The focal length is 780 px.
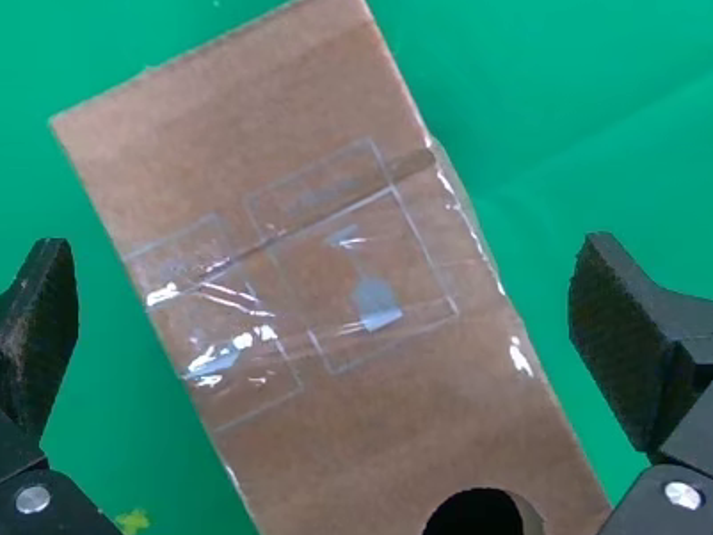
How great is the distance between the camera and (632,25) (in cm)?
36.6

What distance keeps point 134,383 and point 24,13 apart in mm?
178

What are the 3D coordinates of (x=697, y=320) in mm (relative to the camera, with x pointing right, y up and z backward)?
(54, -8, -131)

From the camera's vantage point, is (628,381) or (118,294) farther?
(118,294)

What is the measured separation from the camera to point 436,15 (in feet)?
1.16

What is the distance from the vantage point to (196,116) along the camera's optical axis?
119mm

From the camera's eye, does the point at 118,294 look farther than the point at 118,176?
Yes

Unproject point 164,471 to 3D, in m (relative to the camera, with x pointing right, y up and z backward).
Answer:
(-0.094, -0.099, -0.373)

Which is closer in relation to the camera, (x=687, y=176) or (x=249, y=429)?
(x=249, y=429)

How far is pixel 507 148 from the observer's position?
36.8 centimetres

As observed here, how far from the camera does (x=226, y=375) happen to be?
0.399 ft

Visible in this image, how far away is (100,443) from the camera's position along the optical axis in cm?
36.6

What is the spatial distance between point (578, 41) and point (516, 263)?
10.7 centimetres

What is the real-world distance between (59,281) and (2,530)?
2.77 inches

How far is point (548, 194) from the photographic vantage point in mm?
375

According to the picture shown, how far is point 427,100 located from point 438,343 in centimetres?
25.2

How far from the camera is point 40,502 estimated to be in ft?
0.28

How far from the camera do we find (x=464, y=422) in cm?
12.6

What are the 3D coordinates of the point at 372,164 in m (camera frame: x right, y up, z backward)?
(0.002, 0.016, -0.121)

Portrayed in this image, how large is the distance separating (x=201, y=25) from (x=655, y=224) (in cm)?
23.3

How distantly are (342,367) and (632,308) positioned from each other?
2.04 inches
